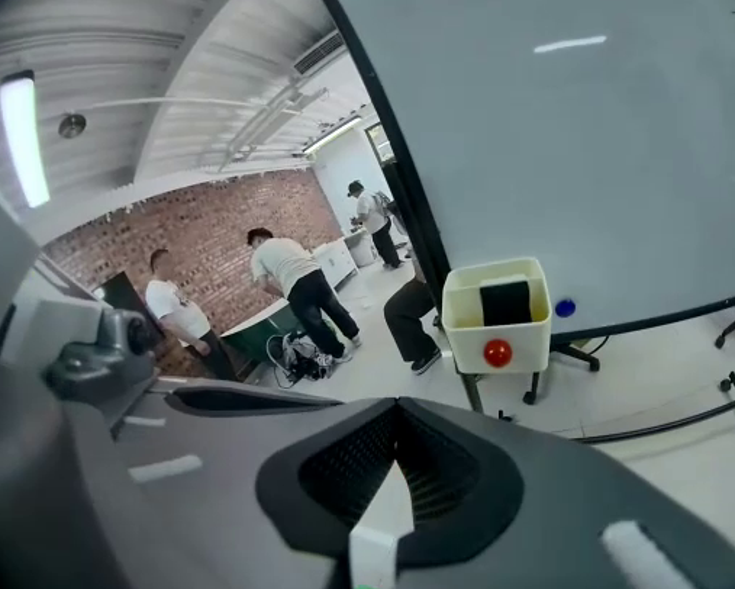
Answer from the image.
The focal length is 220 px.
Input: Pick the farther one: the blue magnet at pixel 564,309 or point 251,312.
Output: point 251,312
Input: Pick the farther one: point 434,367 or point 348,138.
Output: point 348,138
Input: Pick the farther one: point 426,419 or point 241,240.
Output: point 241,240
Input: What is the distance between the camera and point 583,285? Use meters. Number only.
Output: 0.22
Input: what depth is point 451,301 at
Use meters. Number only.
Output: 0.26
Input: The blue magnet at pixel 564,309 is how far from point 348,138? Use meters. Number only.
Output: 4.58
